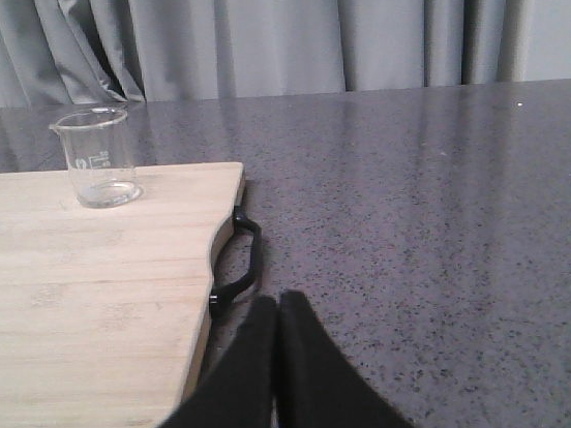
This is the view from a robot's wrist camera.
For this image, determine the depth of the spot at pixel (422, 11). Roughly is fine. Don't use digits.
six hundred seventy-three millimetres

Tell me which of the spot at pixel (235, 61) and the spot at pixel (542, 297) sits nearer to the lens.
the spot at pixel (542, 297)

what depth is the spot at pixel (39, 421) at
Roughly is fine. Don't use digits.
one hundred eighty-seven millimetres

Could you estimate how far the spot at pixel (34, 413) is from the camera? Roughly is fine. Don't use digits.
one hundred ninety-one millimetres

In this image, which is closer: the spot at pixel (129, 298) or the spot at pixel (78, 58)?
the spot at pixel (129, 298)

